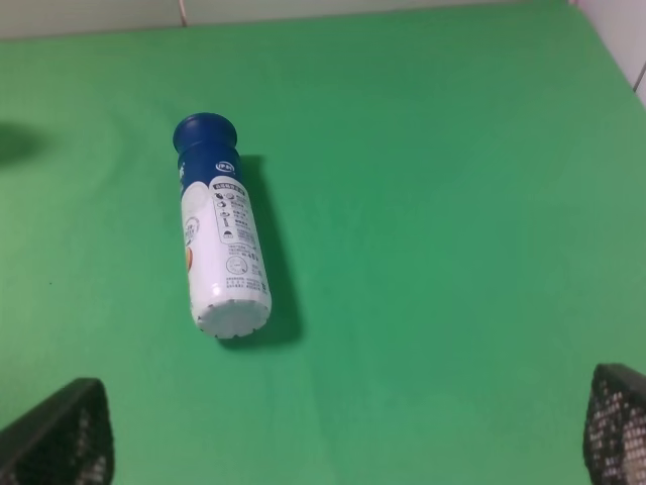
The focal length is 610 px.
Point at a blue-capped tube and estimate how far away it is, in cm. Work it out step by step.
Position in the image: (220, 249)
Edges: (183, 229), (254, 221)
Span in the image = √((254 − 183)² + (229 − 221)²) = 71 px
Physical span ≈ 4.8 cm
Depth = focal length × physical span ÷ span in the image = 610 × 4.8 ÷ 71 = 41.2 cm
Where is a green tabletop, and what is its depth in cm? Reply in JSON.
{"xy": [454, 202], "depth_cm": 48.3}
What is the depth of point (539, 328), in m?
0.413
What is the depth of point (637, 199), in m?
0.485
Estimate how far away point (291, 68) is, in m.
0.582
